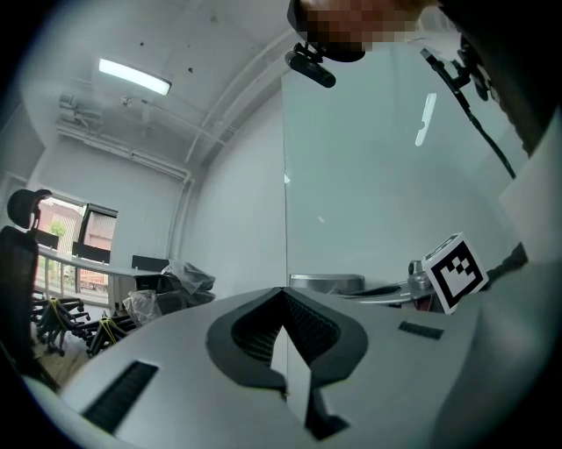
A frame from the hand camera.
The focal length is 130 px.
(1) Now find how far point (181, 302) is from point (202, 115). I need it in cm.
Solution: Roughly 329.6 cm
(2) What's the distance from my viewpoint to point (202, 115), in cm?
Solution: Roughly 207.5 cm
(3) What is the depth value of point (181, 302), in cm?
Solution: Roughly 86.2 cm
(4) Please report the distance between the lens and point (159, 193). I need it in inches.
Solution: Roughly 91.4 in
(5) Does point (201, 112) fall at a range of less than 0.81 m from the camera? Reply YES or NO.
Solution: NO
